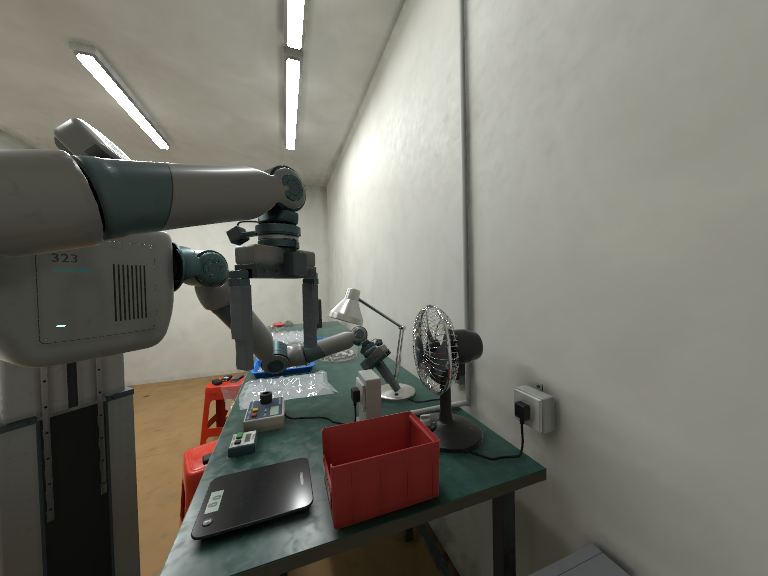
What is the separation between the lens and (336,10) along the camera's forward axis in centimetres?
149.6

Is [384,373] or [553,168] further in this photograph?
[384,373]

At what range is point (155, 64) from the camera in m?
1.829

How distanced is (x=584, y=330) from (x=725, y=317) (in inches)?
8.72

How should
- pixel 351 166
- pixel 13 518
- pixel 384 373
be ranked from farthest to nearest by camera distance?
pixel 351 166, pixel 384 373, pixel 13 518

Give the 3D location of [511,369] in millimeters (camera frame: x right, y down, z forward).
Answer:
(390, 249, 841)

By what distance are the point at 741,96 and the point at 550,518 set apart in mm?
954

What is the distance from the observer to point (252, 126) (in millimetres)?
2571

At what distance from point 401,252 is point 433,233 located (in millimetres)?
373

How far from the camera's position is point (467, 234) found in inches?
39.73

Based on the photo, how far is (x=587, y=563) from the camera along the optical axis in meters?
0.577

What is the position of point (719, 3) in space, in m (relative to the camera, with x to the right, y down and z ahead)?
(0.517, -0.438, 0.424)

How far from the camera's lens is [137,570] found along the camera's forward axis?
788mm

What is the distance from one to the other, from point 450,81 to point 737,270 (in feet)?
3.540

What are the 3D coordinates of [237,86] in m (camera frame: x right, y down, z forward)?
(-1.090, -1.500, 2.049)

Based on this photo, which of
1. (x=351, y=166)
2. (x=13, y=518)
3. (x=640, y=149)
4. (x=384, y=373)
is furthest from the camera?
(x=351, y=166)

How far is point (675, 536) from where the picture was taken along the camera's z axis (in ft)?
1.615

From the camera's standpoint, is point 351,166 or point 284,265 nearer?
point 284,265

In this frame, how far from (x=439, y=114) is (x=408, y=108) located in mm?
367

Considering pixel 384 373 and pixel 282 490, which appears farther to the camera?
pixel 384 373

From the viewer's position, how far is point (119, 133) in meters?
2.633

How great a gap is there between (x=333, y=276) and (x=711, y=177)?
3.660 metres

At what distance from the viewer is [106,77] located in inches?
71.79
